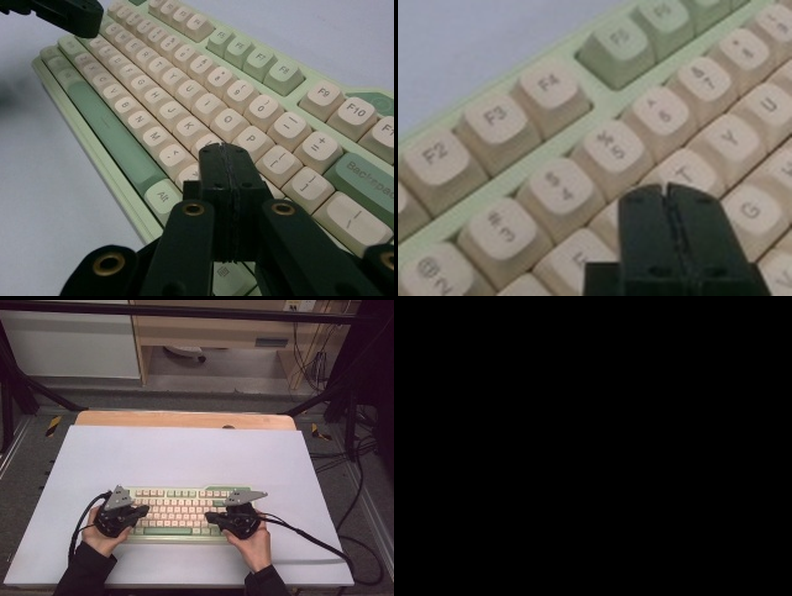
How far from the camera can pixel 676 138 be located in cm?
16.0

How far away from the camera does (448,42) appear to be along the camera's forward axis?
0.754 ft

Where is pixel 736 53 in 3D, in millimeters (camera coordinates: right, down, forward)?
(44, -29, 178)

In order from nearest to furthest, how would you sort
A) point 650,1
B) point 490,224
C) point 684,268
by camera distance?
point 684,268 < point 490,224 < point 650,1

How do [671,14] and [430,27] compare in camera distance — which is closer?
[671,14]

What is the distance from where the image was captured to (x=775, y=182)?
0.153m

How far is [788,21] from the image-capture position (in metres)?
0.188

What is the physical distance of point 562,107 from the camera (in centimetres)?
16.2

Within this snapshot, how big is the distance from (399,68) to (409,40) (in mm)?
16

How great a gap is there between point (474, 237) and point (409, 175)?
0.025 metres

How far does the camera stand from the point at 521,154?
0.158m

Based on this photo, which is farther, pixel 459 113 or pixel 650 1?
pixel 650 1

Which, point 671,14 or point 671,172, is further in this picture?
point 671,14

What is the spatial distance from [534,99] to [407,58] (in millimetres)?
88

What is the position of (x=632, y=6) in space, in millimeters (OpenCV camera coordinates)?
(12, -46, 190)

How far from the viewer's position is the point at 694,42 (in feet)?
0.617

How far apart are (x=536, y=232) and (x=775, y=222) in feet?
0.203

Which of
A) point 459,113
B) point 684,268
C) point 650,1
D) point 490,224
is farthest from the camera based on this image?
point 650,1

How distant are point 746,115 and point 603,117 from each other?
0.139ft

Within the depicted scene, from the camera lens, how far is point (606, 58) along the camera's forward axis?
0.569 ft

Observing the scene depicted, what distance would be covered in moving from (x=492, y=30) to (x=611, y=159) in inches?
4.25

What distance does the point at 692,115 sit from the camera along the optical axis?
0.165 m

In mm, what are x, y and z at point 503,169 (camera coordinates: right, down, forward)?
(-25, 6, 155)
